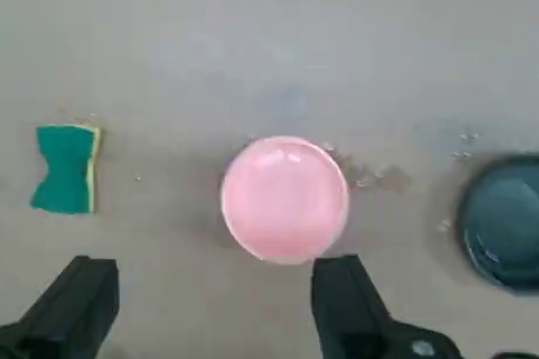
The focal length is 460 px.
Query: how wide the pink bowl is? Reply in plain English.
Result: roughly 0.142 metres
Query: Give the depth of the green sponge relative to the camera. Reply in plain English.
Result: It's roughly 0.536 metres from the lens.
